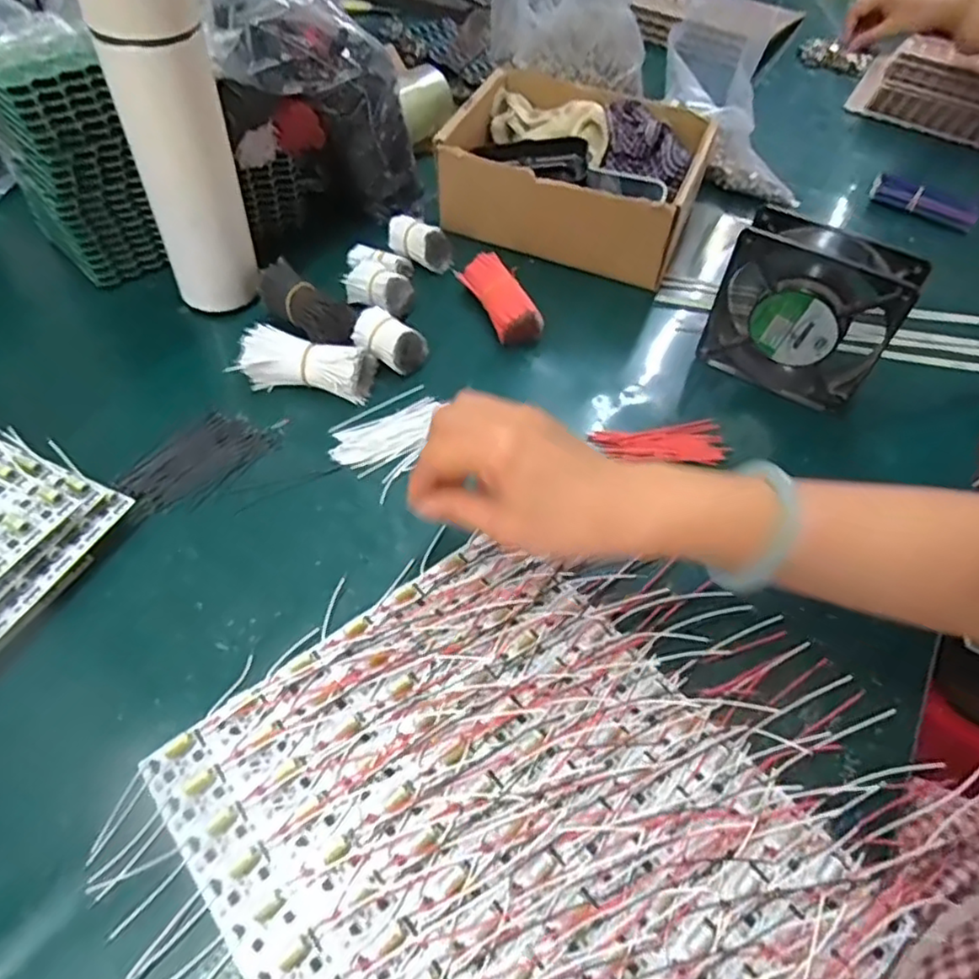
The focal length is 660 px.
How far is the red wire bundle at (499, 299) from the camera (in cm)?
54.7
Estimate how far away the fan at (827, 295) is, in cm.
48.4
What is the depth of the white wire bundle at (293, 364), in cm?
49.0
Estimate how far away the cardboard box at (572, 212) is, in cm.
61.0
